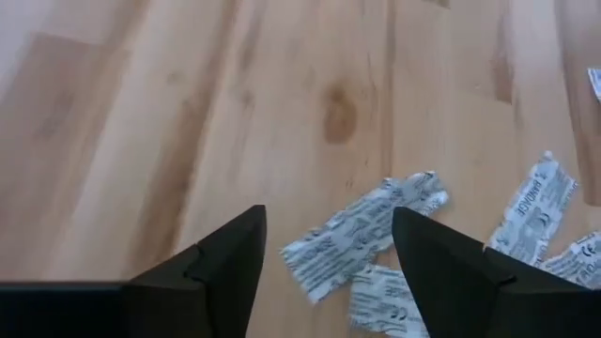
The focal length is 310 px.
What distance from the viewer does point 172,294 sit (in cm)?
4.6

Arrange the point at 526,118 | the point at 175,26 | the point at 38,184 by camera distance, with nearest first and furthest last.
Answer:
the point at 38,184 → the point at 175,26 → the point at 526,118

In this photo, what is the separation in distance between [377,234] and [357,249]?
1.2 centimetres

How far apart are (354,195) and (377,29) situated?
10.8cm

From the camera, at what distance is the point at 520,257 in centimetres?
16.1

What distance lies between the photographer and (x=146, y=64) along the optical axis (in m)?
0.149

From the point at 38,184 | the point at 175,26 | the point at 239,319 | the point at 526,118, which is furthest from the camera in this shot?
the point at 526,118

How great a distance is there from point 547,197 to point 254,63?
0.186 m

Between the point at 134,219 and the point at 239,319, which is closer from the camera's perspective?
the point at 239,319

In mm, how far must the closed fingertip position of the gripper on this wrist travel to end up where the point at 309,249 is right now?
33

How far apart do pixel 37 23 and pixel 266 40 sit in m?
0.109

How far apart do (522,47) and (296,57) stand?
0.548 feet

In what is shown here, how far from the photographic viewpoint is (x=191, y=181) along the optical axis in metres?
0.137

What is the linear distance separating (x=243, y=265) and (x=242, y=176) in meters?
0.067

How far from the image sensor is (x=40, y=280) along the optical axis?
114 mm

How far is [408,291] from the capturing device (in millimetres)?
137

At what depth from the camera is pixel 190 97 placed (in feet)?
0.487

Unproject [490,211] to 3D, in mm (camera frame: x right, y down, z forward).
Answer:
(104, 22, 166)

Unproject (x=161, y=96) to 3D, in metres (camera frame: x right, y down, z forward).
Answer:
(-0.068, -0.036, 0.145)

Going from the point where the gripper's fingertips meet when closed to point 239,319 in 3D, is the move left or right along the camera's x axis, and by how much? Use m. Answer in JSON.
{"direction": "left", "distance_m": 0.027}

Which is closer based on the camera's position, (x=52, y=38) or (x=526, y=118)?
(x=52, y=38)

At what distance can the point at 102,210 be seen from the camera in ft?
0.412

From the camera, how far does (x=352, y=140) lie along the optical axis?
0.161 metres

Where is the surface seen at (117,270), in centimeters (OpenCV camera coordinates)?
(-7.4, 4.0, 12.0)

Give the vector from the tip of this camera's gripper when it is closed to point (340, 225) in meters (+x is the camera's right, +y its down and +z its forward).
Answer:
(0.008, 0.006, 0.033)

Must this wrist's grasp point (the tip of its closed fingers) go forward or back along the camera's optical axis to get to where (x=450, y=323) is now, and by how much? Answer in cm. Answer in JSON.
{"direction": "back", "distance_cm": 3.7}

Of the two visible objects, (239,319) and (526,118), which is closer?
(239,319)
